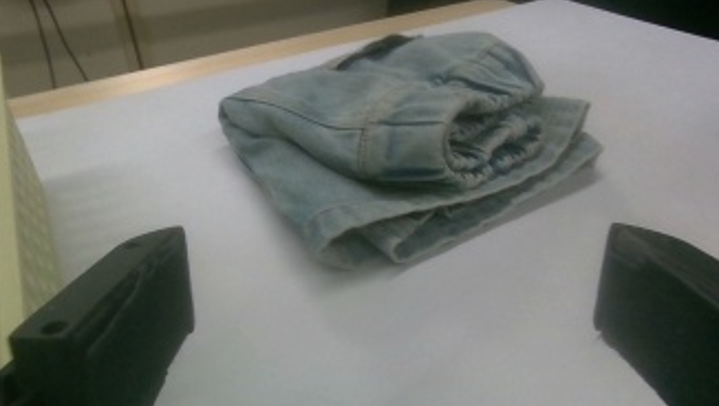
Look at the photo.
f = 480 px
Okay, how far behind the point at 102,250 does the point at 140,171 sit?
Answer:
5.6 centimeters.
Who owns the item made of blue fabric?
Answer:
Can't tell from the photo.
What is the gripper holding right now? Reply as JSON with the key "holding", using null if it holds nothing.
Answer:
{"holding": null}
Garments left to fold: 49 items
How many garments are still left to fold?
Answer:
49 items
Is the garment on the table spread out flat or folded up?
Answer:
It is folded up.
Does the point at 142,126 or the jeans seen at 409,135 sit farther from the camera?
Answer:
The point at 142,126.
Work out whether the point at 667,215 or the point at 146,393 is the more distant one.
Answer:
The point at 667,215.
depth of the point at 270,111
Answer:
27.5 centimeters.
